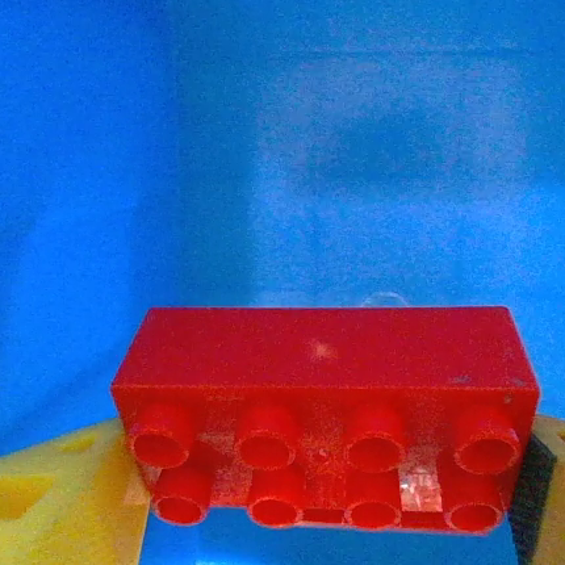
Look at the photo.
For a straight-on approach to the red brick at (326, 381), shift the end effector 0.0 cm to the left and 2.3 cm up.
Measured from the camera, the red brick at (326, 381) is 7.4 cm away.
